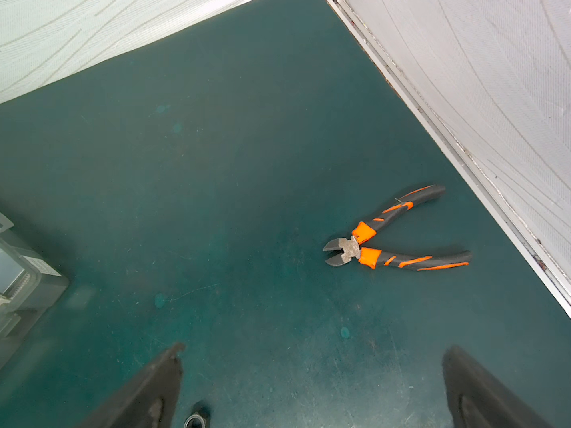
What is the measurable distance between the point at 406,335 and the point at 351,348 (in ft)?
0.193

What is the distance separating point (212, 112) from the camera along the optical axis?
1.319ft

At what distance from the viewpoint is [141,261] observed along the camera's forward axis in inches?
13.57

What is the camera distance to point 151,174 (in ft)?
1.257

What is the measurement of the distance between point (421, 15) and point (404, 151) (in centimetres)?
17.7

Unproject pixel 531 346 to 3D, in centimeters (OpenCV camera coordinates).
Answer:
(24.7, 12.5, 25.0)

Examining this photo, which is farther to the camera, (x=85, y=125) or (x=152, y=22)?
(x=152, y=22)

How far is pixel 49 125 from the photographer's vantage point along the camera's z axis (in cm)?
43.9

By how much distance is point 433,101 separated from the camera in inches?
15.53

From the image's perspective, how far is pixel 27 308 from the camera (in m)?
0.311

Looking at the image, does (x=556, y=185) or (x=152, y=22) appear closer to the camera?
(x=556, y=185)

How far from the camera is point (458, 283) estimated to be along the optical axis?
0.916 ft

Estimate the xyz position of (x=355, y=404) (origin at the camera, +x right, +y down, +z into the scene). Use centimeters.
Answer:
(7.0, 17.5, 26.2)

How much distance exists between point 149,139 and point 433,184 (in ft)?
1.280

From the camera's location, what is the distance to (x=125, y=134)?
41.2cm

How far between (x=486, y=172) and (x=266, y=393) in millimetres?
384

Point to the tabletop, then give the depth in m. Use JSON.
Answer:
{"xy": [247, 186], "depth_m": 0.356}

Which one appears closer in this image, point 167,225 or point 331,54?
point 167,225
